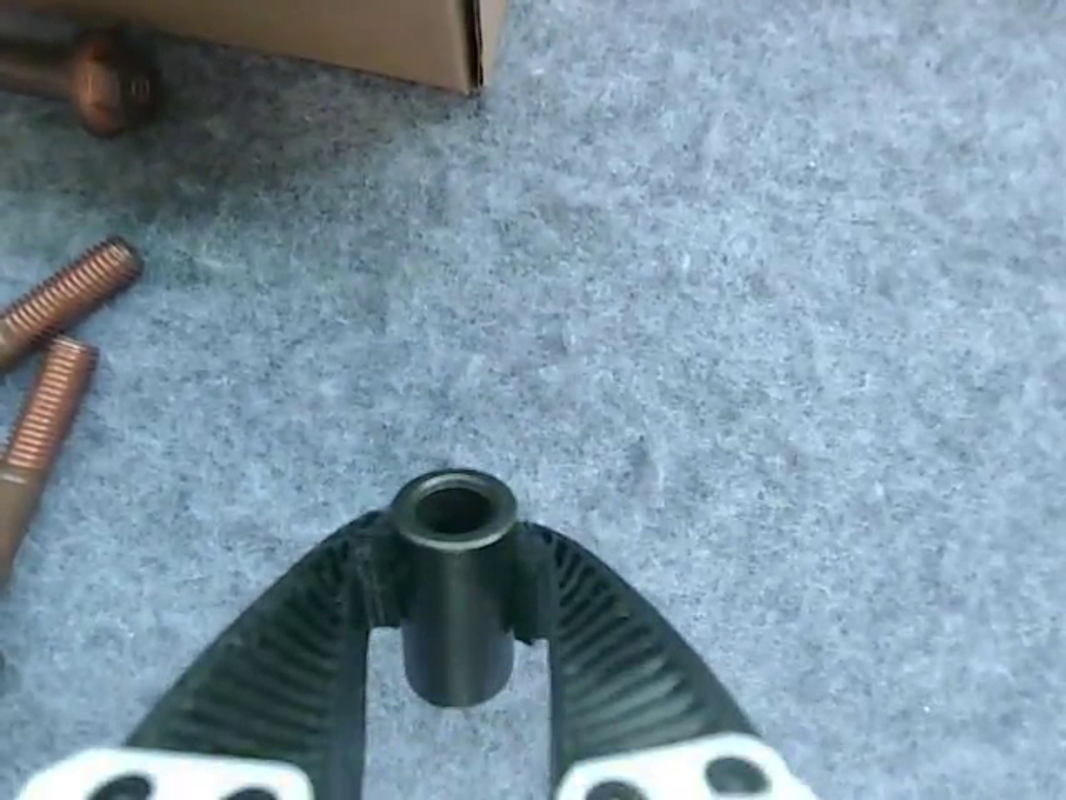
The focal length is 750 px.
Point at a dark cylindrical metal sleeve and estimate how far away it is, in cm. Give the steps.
Pixel: (453, 517)
Edges: (453, 470), (453, 705)
Size in pixels = 705 − 470 = 235 px
Physical size ≈ 3.9 cm
Depth = focal length × physical size ÷ size in pixels = 750 × 3.9 ÷ 235 = 12.4 cm
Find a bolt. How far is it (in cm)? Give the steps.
Pixel: (102, 75)
Edges: (74, 41), (86, 127)
Size in pixels = √((86 − 74)² + (127 − 41)²) = 87 px
Physical size ≈ 1.7 cm
Depth = focal length × physical size ÷ size in pixels = 750 × 1.7 ÷ 87 = 14.7 cm
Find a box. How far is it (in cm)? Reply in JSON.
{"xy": [438, 42], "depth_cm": 14.1}
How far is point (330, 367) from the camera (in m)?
0.164
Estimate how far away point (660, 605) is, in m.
0.160
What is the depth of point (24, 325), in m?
0.155
